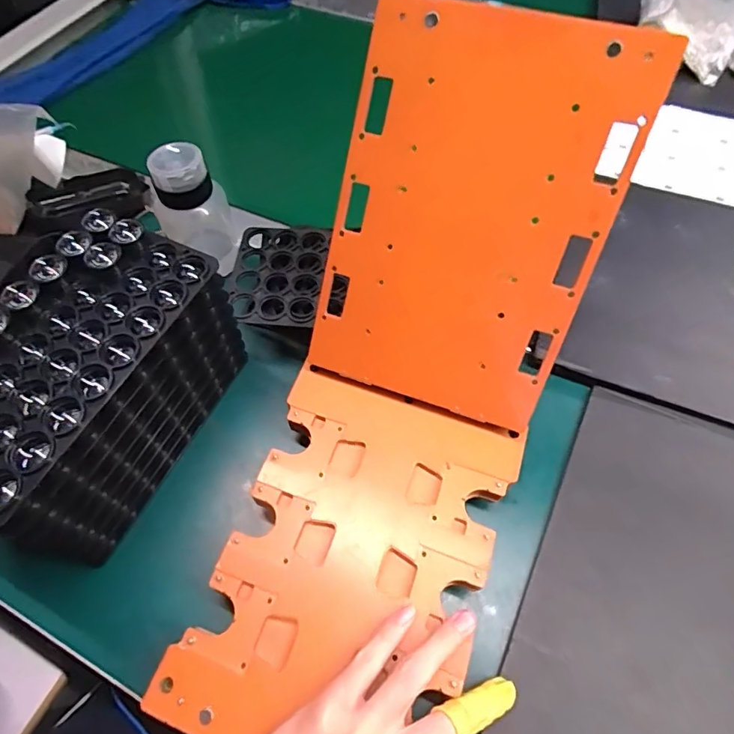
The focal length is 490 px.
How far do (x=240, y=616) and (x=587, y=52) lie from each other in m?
0.370

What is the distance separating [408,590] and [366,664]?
0.050 meters

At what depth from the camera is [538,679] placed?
30.8 cm

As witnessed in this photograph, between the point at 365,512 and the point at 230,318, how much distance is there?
0.174 meters

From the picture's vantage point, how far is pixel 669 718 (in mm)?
290

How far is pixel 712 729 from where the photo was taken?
0.941 feet

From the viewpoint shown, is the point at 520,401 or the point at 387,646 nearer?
the point at 387,646

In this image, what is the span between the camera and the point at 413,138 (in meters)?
0.299

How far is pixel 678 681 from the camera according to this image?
300 mm

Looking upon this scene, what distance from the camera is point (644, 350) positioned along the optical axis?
41.1cm

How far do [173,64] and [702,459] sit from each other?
819 mm

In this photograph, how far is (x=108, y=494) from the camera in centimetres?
31.6

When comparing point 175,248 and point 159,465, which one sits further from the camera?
point 159,465

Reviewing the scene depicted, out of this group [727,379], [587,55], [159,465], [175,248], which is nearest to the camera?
[587,55]

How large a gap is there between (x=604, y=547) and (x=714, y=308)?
0.233 meters

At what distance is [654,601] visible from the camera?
12.97 inches

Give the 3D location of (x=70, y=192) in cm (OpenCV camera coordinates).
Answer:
(-29.7, -17.5, 47.0)

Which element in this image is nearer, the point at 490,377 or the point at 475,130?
the point at 475,130

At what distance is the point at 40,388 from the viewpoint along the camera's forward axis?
267mm

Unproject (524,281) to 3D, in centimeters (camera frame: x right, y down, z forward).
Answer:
(9.6, -5.3, 31.1)

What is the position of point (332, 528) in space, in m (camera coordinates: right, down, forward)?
(-0.023, 0.106, 0.323)

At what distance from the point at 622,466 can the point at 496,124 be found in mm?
259

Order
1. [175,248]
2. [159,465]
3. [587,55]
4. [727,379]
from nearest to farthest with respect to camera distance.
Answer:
[587,55]
[175,248]
[159,465]
[727,379]
